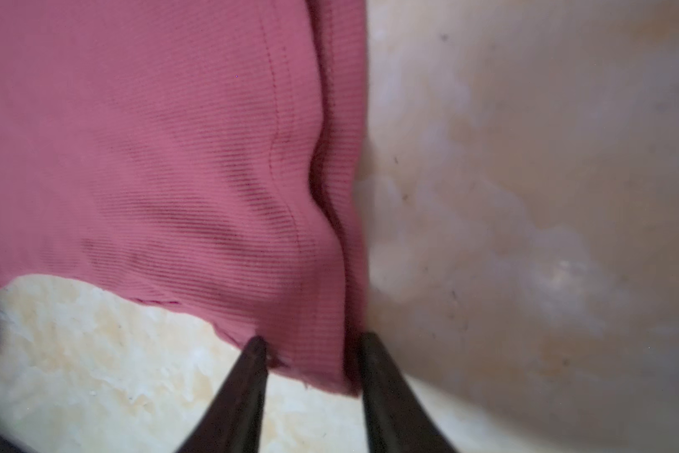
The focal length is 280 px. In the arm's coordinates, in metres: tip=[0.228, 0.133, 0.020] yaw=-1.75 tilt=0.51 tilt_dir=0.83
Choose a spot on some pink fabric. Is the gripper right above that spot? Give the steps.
Pink fabric: pixel (127, 92)
Going straight down, the gripper lands at: (309, 358)
Error right in the picture ≈ -0.073 m
Error up in the picture ≈ 0.083 m
Picture right, in the arm's axes = (cos(yaw), sin(yaw)) = (cos(-1.75), sin(-1.75)) = (-0.178, -0.984)
Picture up, in the arm's axes = (-sin(yaw), cos(yaw)) = (0.984, -0.178)
Move = error right · picture right + error up · picture up = -0.073 · (-0.178, -0.984) + 0.083 · (0.984, -0.178) = (0.095, 0.057) m
Goal = tip + move = (0.228, 0.133) + (0.095, 0.057) = (0.323, 0.190) m
Distance to move = √(0.095² + 0.057²) = 0.111 m
Lined up (within 0.02 m)? 0.111 ≥ 0.02, so no
